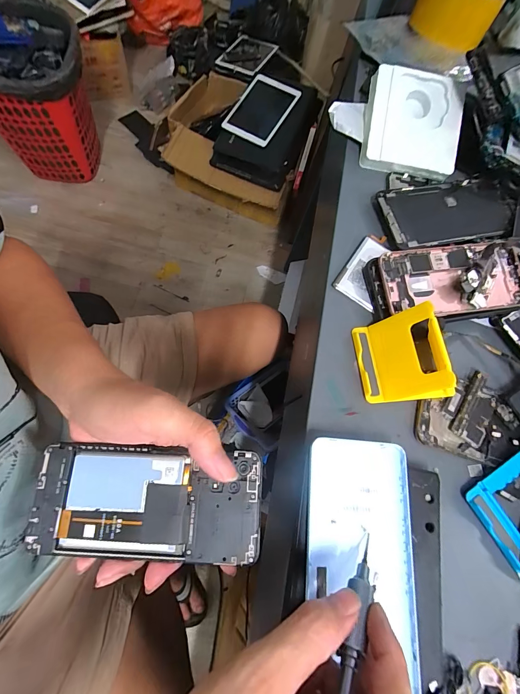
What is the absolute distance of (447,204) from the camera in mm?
329

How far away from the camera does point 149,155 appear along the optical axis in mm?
1181

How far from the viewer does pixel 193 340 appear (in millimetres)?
493

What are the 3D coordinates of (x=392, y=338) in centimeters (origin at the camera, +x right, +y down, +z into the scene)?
(11.4, -0.7, 26.6)

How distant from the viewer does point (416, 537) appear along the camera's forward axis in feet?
0.77

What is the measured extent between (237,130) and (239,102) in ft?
0.29

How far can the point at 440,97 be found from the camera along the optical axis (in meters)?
0.33

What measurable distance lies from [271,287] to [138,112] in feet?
3.04

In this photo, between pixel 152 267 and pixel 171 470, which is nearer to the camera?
pixel 171 470

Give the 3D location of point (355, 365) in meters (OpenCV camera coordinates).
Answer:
(0.087, 0.017, 0.284)

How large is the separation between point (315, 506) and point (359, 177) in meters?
0.33

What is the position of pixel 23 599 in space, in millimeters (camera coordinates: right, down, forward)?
(-273, 291, 357)

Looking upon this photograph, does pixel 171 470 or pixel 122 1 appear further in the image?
pixel 122 1

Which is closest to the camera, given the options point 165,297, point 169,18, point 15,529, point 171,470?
point 171,470

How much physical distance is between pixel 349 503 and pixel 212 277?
3.164ft

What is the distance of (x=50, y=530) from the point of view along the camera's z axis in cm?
21.5

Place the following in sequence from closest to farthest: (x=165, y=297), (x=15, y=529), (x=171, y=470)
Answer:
(x=171, y=470) < (x=15, y=529) < (x=165, y=297)

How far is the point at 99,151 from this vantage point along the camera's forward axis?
1104 millimetres

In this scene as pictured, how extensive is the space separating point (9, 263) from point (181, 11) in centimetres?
157.4

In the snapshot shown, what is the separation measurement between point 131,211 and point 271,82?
641 mm

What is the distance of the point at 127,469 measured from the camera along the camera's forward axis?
0.22 metres

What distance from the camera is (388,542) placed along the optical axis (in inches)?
8.92

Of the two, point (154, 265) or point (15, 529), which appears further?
point (154, 265)
